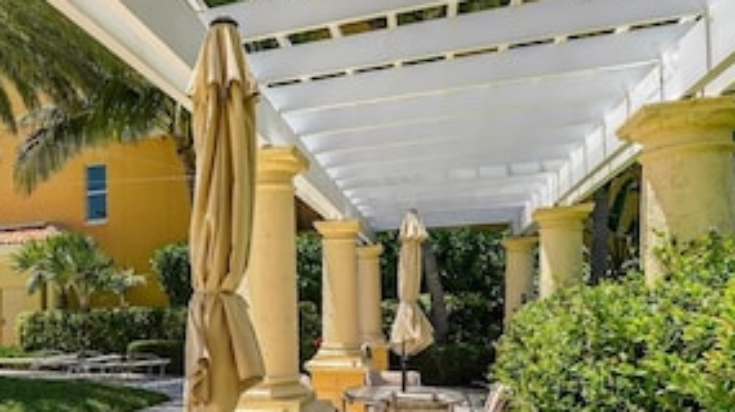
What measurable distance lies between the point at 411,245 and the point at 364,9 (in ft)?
20.7

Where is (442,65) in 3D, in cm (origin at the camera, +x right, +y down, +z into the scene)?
(52, -114, 604)

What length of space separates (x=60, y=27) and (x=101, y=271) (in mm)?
7785

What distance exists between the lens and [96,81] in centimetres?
1387

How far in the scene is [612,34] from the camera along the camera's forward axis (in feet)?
20.1

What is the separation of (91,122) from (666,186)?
1312 centimetres

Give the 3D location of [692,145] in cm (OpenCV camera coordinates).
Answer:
(227, -38, 576)

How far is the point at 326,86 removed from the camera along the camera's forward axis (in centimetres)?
610

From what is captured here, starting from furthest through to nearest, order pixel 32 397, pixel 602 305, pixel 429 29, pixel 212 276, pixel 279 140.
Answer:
pixel 32 397, pixel 279 140, pixel 429 29, pixel 602 305, pixel 212 276

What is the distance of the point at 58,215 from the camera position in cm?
2095

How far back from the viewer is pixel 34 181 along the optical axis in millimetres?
16906

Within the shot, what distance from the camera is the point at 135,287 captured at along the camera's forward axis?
1936cm

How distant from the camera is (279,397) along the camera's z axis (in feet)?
19.8

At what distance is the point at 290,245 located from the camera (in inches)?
269

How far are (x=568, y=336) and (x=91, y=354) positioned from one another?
595 inches

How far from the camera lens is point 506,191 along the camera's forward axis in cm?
1283

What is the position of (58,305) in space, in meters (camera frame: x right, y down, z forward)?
(-9.74, 3.03, 18.60)

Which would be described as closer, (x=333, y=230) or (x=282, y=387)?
(x=282, y=387)

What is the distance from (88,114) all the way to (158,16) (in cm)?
1295

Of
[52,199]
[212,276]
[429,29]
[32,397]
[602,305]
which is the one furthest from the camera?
[52,199]

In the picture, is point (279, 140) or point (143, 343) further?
point (143, 343)

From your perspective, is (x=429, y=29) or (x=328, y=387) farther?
(x=328, y=387)

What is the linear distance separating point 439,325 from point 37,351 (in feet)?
36.9
